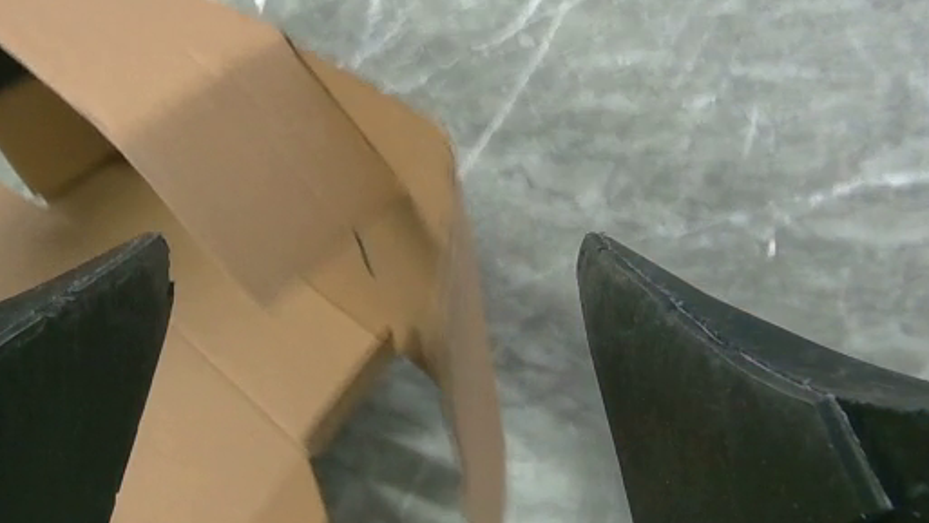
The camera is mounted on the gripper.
Input: If we only count the gripper's forward direction, how far is the cardboard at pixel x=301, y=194 from the fingertips?
A) 79mm
B) 36mm
Output: B
Input: Side of the cardboard with respect to the end effector: left or right?
A) right
B) left
Output: B
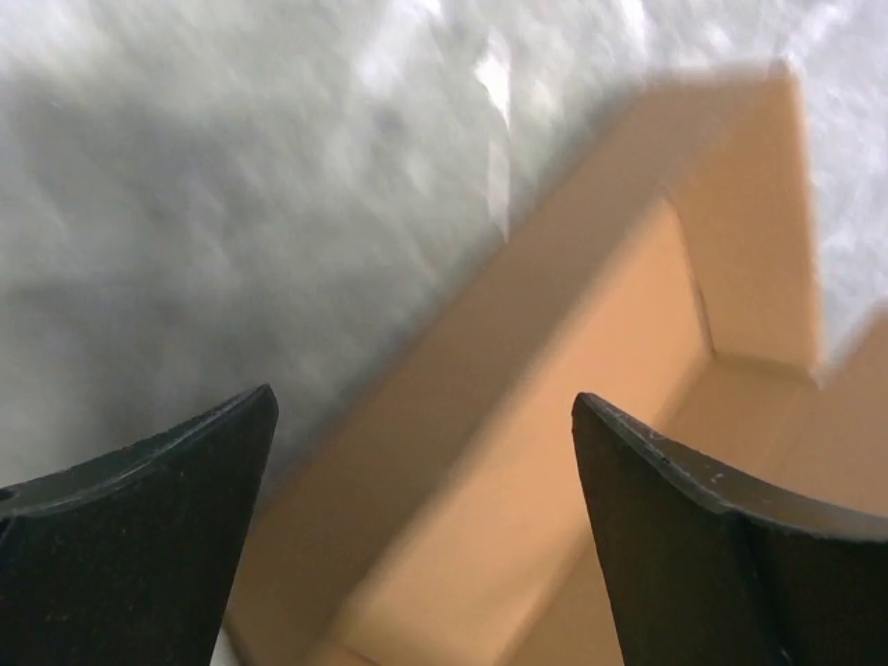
Input: If we only count the gripper's forward direction, how far is the box at pixel x=476, y=530 from the fingertips?
Output: 7mm
Input: Side of the box at pixel x=476, y=530 with respect to the end effector: left or right?
A) right
B) left
Output: A
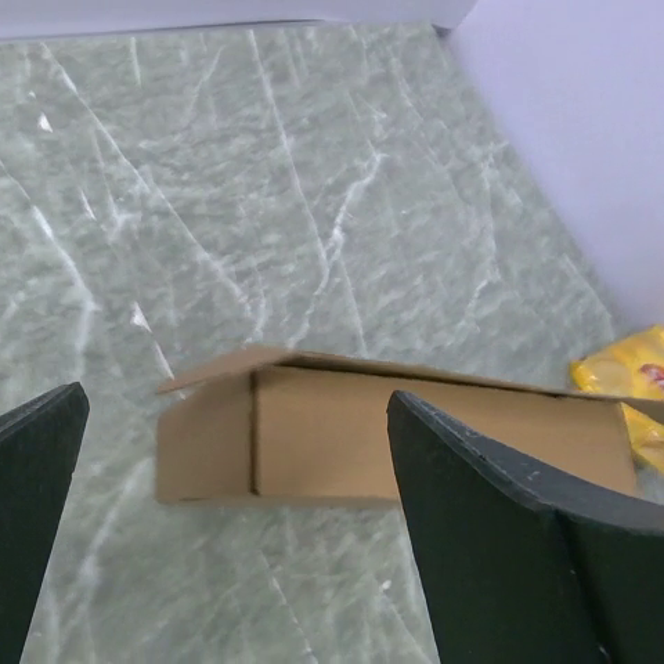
Input: If we only count the gripper's forward direction, how far is the box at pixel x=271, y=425 from the fingertips?
A) 155mm
B) 292mm
C) 44mm
D) 82mm
Output: C
Input: Side of the box with respect to the end effector: left or right?
A) right
B) left
Output: A
